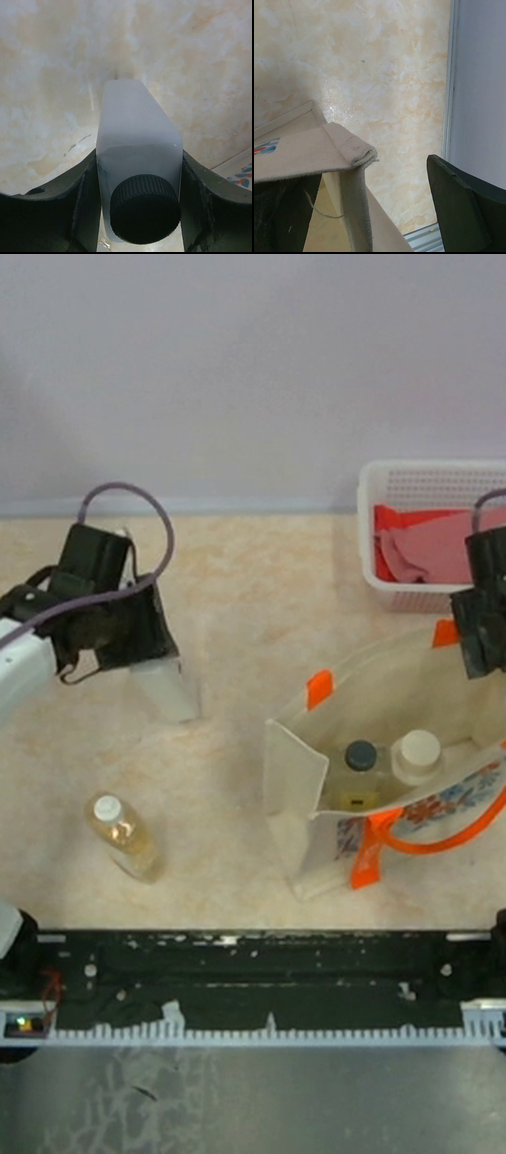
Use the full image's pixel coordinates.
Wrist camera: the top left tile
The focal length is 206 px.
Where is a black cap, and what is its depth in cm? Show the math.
Pixel: (145, 207)
Edge pixels: (110, 209), (180, 209)
Apparent span = 180 − 110 = 70 px
Physical span ≈ 3.5 cm
Depth = focal length × physical span ÷ apparent span = 206 × 3.5 ÷ 70 = 10.3 cm
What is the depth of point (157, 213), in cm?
10.0
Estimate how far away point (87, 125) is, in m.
0.290
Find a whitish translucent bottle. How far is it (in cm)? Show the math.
Pixel: (135, 126)
Edge pixels: (96, 161), (181, 161)
Apparent span = 181 − 96 = 85 px
Physical span ≈ 4.8 cm
Depth = focal length × physical span ÷ apparent span = 206 × 4.8 ÷ 85 = 11.6 cm
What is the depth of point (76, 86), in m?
0.273
